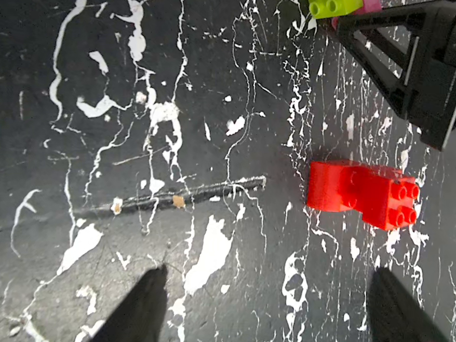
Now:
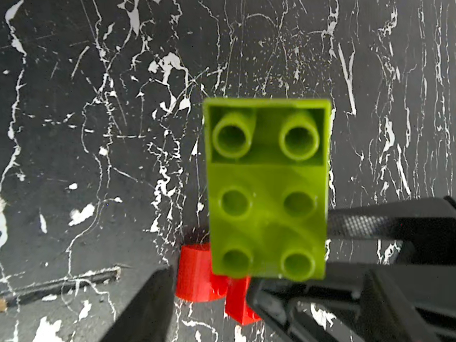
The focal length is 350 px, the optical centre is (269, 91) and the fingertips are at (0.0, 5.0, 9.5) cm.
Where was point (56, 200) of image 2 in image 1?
[216, 110]
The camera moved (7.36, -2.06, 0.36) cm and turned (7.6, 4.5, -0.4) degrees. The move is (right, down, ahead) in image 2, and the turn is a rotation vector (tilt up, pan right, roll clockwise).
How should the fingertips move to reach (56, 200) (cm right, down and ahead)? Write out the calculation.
Match in image 1: (216, 110)
Lens distortion: small
With the camera's turn undone = (216, 110) rotated by (-7.6, -4.5, 0.4) degrees = (186, 157)
Parallax in x = 186 − 56 = 130 px
Pixels from centre = 186 − 269 = -83 px
Depth = (focal length × move right − pixels from centre × move ahead) / parallax = (350 × 7.36 − (-83) × 0.36) / 130 = (2576 − (-29.88)) / 130 = 2605.88 / 130 = 20.0 cm
Right of the camera ≈ -12.1 cm
Down from the camera ≈ 5.9 cm
Offset = (right, down, depth) − fingertips = (-12.1, 5.9, 20.0) − (0.0, 5.0, 9.5) = (-12.1, 0.9, 10.5) cm
Is that point where the fingertips would close? no
